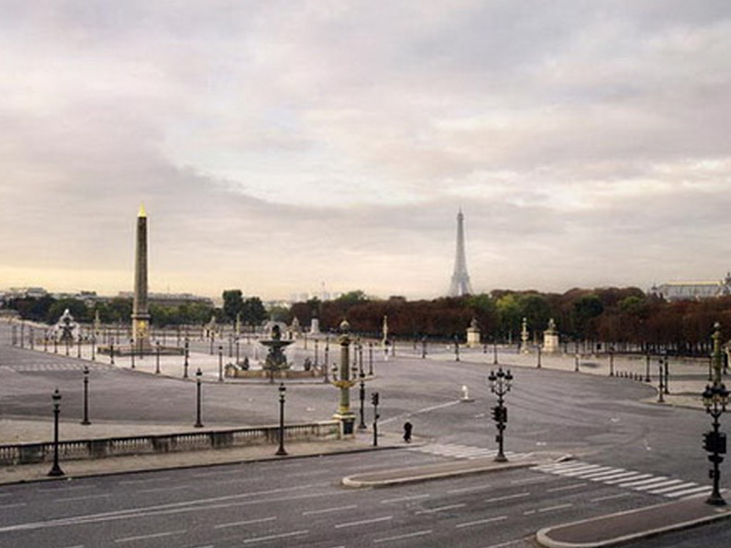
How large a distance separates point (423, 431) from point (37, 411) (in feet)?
91.9

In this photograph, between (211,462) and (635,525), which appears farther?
(211,462)

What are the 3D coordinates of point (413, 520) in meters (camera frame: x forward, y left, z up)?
(25.89, -1.66, -8.53)

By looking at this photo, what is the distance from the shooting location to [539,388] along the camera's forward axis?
3103 inches

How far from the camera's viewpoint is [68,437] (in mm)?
41840

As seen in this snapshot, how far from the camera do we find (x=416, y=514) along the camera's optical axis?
2684 centimetres

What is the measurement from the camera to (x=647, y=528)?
963 inches

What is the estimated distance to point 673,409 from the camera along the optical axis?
61384mm

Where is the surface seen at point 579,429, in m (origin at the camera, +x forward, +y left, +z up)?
(49.30, -13.95, -10.22)

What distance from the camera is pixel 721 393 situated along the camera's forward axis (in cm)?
3168

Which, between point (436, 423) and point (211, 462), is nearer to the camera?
point (211, 462)

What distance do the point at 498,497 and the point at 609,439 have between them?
1807 cm

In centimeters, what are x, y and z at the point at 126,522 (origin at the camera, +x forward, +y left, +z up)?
(2564, 813, -850)

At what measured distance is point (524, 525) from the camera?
83.2 ft

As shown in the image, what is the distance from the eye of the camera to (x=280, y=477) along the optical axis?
33755mm

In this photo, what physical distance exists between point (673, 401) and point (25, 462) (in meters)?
52.9

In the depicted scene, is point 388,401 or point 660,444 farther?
point 388,401

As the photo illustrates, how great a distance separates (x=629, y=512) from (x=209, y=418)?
33092 mm

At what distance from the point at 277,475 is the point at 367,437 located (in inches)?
471

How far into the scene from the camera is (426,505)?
28137 millimetres

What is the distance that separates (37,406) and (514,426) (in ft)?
116

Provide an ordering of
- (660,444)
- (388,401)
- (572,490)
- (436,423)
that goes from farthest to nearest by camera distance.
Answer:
(388,401) → (436,423) → (660,444) → (572,490)

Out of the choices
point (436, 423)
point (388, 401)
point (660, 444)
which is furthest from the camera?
point (388, 401)
